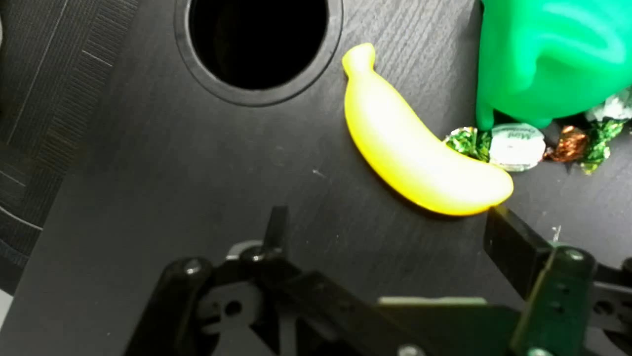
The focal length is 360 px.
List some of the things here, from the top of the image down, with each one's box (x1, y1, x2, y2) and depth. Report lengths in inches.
green plastic toy: [476, 0, 632, 130]; 4.9 in
yellow toy banana: [342, 44, 514, 216]; 6.5 in
wrapped candy: [580, 87, 632, 175]; 6.2 in
wrapped candy: [444, 123, 546, 172]; 6.4 in

